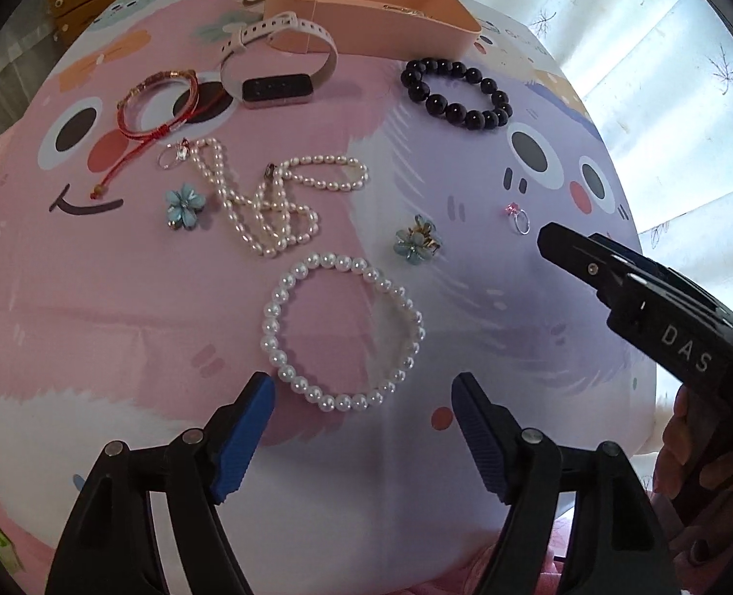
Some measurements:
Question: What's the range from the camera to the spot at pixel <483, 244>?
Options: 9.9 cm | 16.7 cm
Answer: 16.7 cm

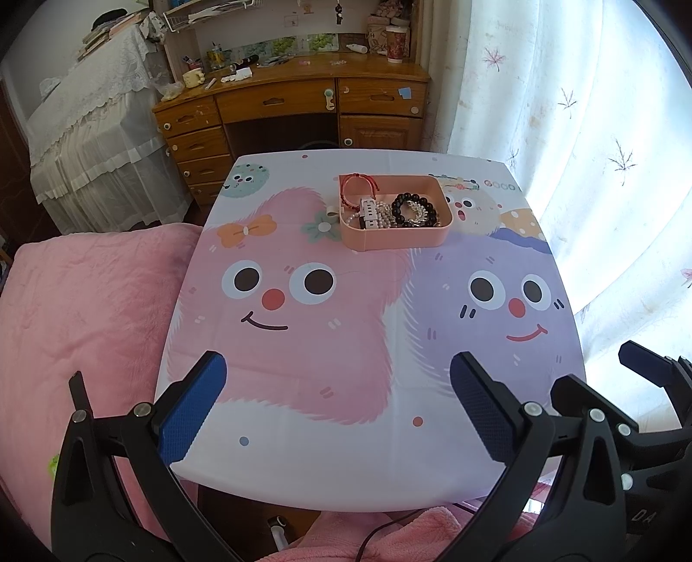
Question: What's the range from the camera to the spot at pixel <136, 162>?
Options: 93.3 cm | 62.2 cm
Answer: 93.3 cm

